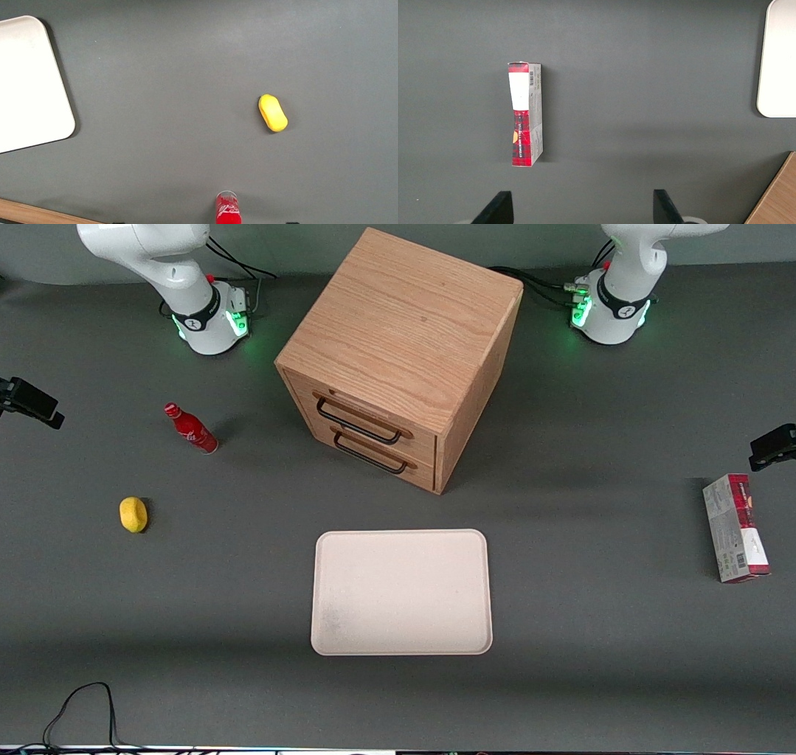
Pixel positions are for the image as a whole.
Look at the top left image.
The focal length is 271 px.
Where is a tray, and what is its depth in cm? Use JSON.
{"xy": [27, 86], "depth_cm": 59.0}
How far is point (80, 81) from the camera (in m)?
0.593
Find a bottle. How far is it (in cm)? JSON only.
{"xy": [228, 219], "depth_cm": 52.1}
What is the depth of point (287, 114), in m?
0.620
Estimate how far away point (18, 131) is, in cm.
60.5
